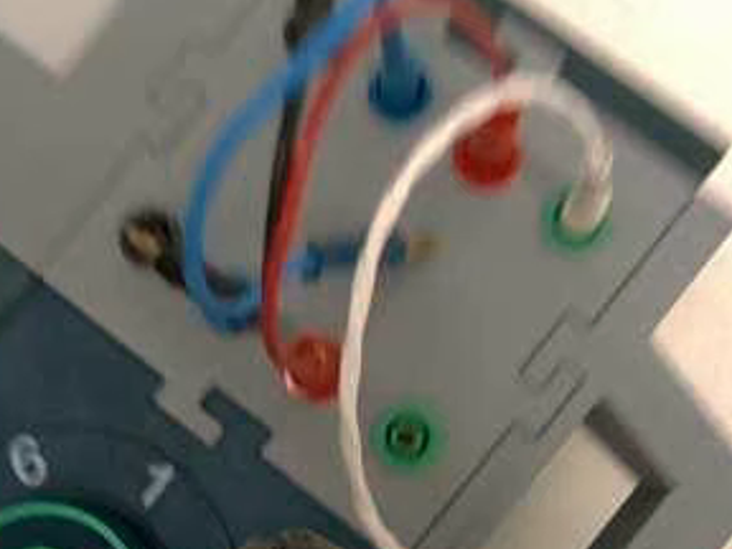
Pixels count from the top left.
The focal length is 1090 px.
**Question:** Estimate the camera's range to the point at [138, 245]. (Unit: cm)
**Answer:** It's about 22.7 centimetres away.

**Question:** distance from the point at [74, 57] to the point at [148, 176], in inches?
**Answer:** Estimated: 1.3 inches.

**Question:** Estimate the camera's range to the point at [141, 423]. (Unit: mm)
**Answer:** Approximately 224 millimetres.

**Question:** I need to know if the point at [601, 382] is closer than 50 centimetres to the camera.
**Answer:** Yes.

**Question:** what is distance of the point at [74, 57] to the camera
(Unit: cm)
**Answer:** Somewhere near 23.8 centimetres.

